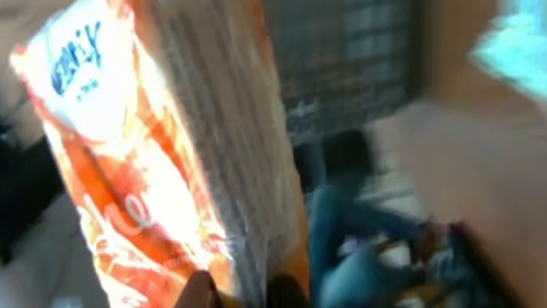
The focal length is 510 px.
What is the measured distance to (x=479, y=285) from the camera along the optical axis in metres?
0.548

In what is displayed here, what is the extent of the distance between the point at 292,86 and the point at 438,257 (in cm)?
27.8

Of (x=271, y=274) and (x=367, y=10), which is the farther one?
(x=367, y=10)

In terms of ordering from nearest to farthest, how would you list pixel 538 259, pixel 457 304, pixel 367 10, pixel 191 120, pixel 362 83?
pixel 191 120
pixel 538 259
pixel 457 304
pixel 367 10
pixel 362 83

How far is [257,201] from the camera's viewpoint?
8.8 cm

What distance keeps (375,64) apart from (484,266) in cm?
26.5

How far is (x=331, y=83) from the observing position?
2.064ft

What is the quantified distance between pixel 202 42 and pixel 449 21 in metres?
0.554

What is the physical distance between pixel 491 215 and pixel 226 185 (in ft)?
1.701

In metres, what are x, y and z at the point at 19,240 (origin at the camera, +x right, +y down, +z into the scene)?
(-0.244, 0.082, 0.484)

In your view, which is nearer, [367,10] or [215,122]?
[215,122]

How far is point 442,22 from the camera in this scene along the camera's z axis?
593 mm

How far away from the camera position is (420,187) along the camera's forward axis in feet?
2.442

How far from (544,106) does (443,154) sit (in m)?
0.225

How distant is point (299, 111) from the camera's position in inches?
25.11

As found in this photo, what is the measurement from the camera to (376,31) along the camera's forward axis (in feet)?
2.002

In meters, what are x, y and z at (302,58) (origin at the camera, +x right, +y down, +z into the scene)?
(0.034, -0.116, 0.602)

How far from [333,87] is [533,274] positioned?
29.8 centimetres

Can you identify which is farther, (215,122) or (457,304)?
(457,304)

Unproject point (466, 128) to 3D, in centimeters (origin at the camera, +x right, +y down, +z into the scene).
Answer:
(21.6, -3.0, 57.0)

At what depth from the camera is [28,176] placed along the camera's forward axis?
18.41 inches

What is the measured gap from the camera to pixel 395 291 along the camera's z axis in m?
0.524

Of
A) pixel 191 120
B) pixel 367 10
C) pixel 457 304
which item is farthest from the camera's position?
pixel 367 10
